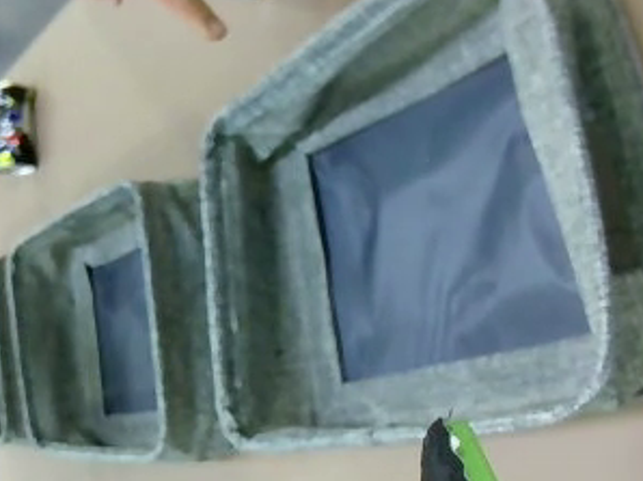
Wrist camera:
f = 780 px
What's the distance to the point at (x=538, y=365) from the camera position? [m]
0.400 m
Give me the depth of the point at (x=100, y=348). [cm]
78.5 cm
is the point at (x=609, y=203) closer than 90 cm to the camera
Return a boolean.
true
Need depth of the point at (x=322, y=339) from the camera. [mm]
525 mm
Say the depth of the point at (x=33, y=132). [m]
0.945 m
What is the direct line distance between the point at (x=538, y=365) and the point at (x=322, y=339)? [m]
0.169 m
